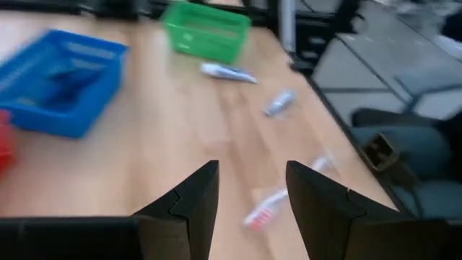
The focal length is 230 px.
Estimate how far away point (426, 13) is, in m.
2.585
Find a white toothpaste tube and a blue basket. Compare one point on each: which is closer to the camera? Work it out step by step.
White toothpaste tube: pixel (219, 71), depth ≈ 41.1 cm
Blue basket: pixel (61, 75), depth ≈ 32.8 cm
Depths: 32.8 < 41.1
Closer to the camera: blue basket
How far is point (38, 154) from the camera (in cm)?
26.0
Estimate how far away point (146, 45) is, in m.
0.436
